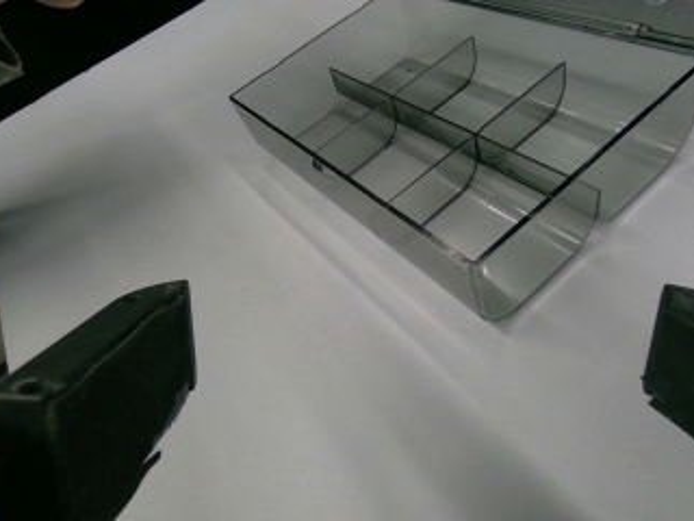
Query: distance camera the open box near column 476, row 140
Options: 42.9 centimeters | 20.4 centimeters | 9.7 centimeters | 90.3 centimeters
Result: 20.4 centimeters
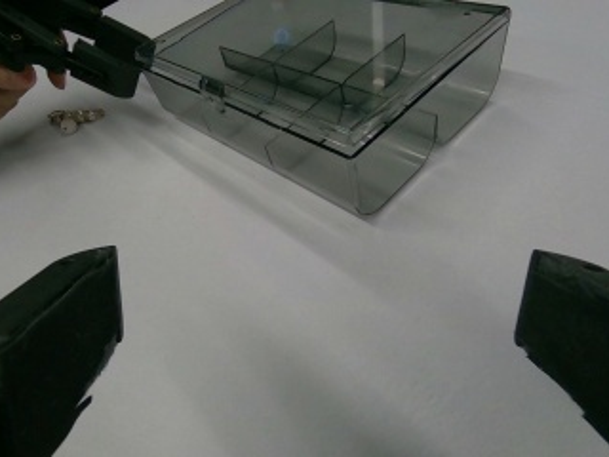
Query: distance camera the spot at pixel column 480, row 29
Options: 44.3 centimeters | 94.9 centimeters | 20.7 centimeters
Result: 20.7 centimeters
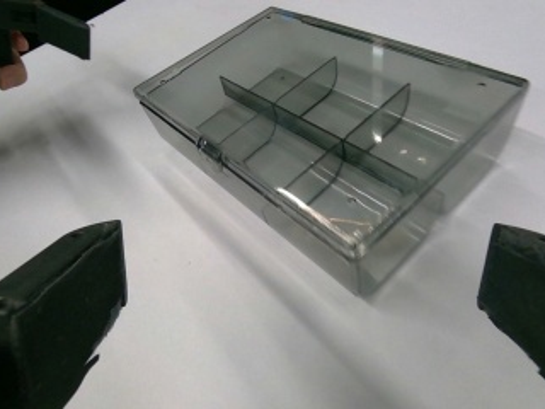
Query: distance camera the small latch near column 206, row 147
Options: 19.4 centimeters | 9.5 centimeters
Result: 19.4 centimeters
